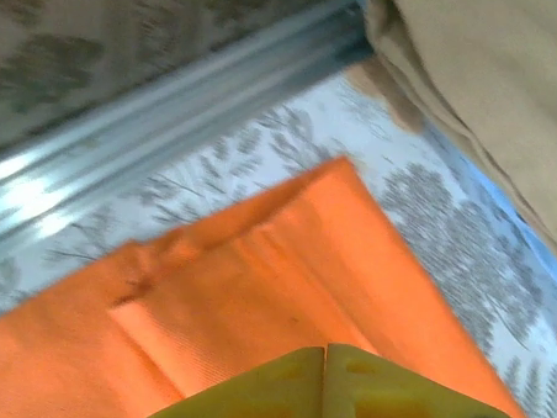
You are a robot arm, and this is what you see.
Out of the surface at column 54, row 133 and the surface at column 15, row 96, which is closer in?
the surface at column 15, row 96
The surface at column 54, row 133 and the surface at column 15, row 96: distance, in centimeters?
5.8cm
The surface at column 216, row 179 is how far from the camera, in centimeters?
30.5cm
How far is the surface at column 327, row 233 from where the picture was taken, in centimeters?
29.8cm
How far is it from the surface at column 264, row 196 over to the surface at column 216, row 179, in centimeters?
3.2cm
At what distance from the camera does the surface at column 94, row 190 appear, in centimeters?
29.1cm
